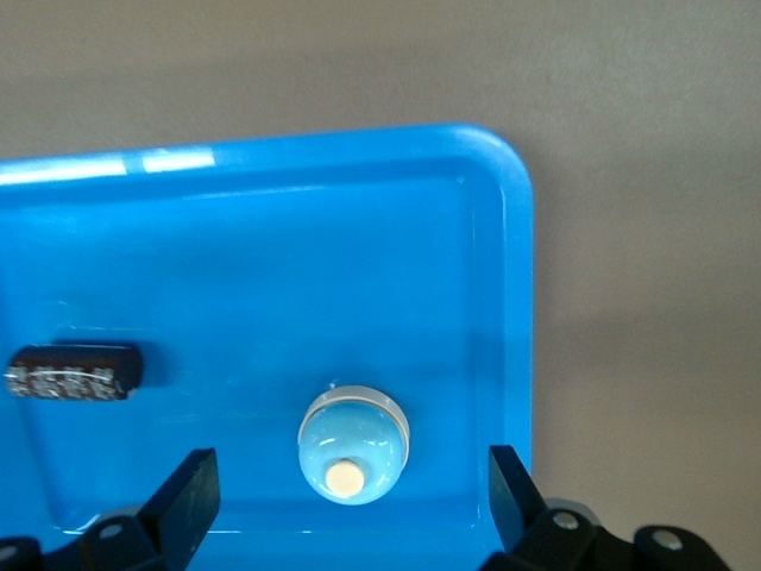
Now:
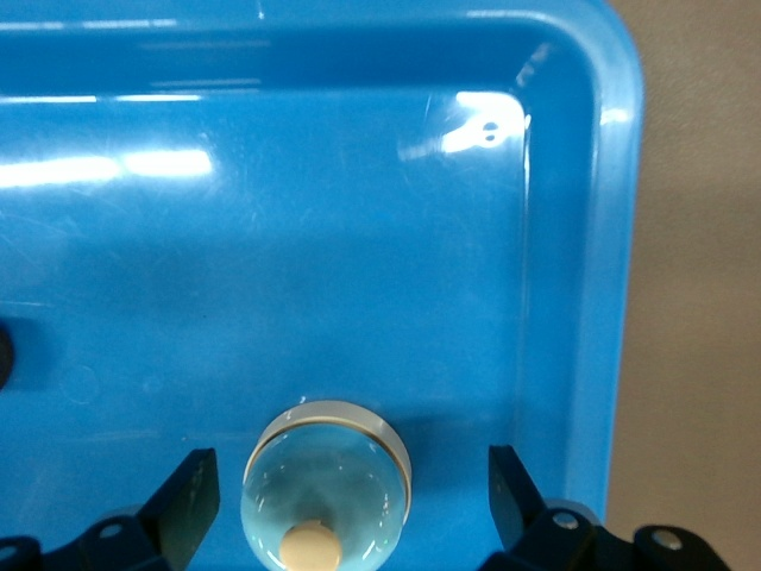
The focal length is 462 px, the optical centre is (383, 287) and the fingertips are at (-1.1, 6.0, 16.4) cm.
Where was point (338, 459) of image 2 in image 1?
[359, 423]
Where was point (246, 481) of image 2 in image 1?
[300, 440]
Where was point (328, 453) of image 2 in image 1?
[352, 420]
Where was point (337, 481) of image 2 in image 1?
[359, 436]
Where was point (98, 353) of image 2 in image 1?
[196, 361]
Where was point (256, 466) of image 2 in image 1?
[306, 430]
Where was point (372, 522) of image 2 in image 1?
[383, 462]
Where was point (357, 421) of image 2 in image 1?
[370, 398]
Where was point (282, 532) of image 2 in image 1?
[327, 470]
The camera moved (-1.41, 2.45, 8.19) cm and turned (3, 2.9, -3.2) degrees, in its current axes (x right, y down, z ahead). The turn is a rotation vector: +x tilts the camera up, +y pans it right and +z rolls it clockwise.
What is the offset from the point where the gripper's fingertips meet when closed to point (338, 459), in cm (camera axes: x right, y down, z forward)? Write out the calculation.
Match in image 1: (359, 423)
Lens distortion: small, but there's too little parallax to triangulate reliably
Estimated depth ~ 15.6 cm
Right of the camera = (x - centre x) * depth / focal length = (338 - 383) * 15.6 / 462 = -1.5 cm
Down from the camera = (y - centre y) * depth / focal length = (459 - 287) * 15.6 / 462 = 5.8 cm
From the fingertips = (right, down, depth) - fingertips = (-1.5, 5.8, 15.6) - (-1.1, 6.0, 16.4) = (-0.4, -0.2, -0.8) cm
Is that point where the fingertips would close? yes
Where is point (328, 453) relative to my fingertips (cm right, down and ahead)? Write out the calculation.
Match in image 1: (352, 420)
Lens distortion: small
With the camera's turn undone = (352, 420) rotated by (-3, -2.9, 3.2) degrees = (319, 445)
Disparity in x = 319 - 328 = -9 px, too small to triangulate
Estimated depth ~ 15.7 cm
Right of the camera = (x - centre x) * depth / focal length = (328 - 383) * 15.7 / 462 = -1.9 cm
Down from the camera = (y - centre y) * depth / focal length = (453 - 287) * 15.7 / 462 = 5.6 cm
From the fingertips = (right, down, depth) - fingertips = (-1.9, 5.6, 15.7) - (-1.1, 6.0, 16.4) = (-0.8, -0.4, -0.7) cm
Is that point where the fingertips would close? yes
